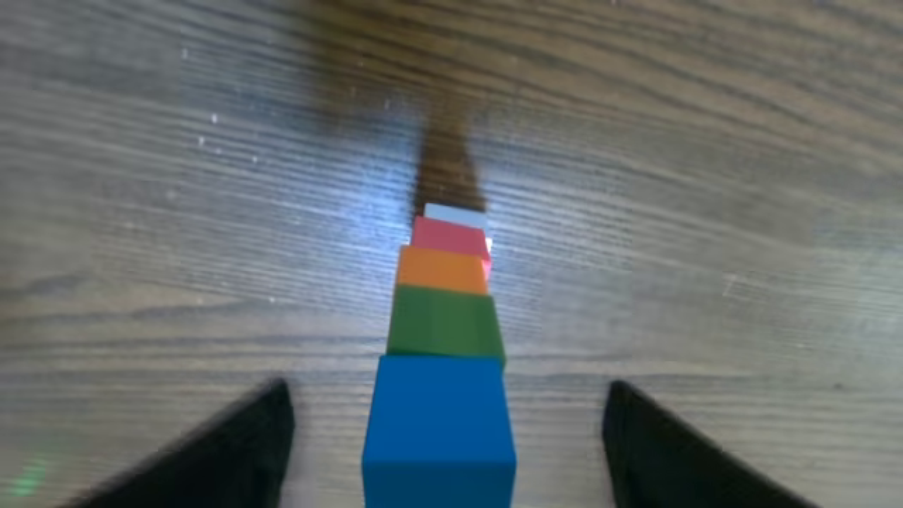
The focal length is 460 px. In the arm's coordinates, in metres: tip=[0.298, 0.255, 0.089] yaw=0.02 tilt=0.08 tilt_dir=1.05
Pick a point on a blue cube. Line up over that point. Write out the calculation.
Blue cube: at (440, 457)
Spot straight below the gripper: (450, 387)
Error right in the picture ≈ -0.002 m
Error up in the picture ≈ -0.005 m
Picture right, in the arm's axes = (cos(yaw), sin(yaw)) = (cos(0.02), sin(0.02)) = (1.000, 0.020)
Picture up, in the arm's axes = (-sin(yaw), cos(yaw)) = (-0.020, 1.000)
Move = error right × picture right + error up × picture up = -0.002 × (1.000, 0.020) + (-0.005) × (-0.020, 1.000) = (-0.002, -0.005) m
Target = tip + move = (0.298, 0.255) + (-0.002, -0.005) = (0.296, 0.250) m
Length of the move = √((-0.002)² + (-0.005)²) = 0.005 m
Lined up to begin with (within 0.02 m)? 0.005 < 0.02, so yes
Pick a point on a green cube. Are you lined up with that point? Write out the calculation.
Green cube: at (443, 325)
Spot straight below the gripper: (450, 387)
Error right in the picture ≈ -0.001 m
Error up in the picture ≈ 0.003 m
Picture right, in the arm's axes = (cos(yaw), sin(yaw)) = (cos(0.02), sin(0.02)) = (1.000, 0.020)
Picture up, in the arm's axes = (-sin(yaw), cos(yaw)) = (-0.020, 1.000)
Move = error right × picture right + error up × picture up = -0.001 × (1.000, 0.020) + 0.003 × (-0.020, 1.000) = (-0.001, 0.003) m
Target = tip + move = (0.298, 0.255) + (-0.001, 0.003) = (0.297, 0.258) m
Length of the move = √((-0.001)² + 0.003²) = 0.003 m
Lined up (within 0.02 m)? 0.003 < 0.02, so yes
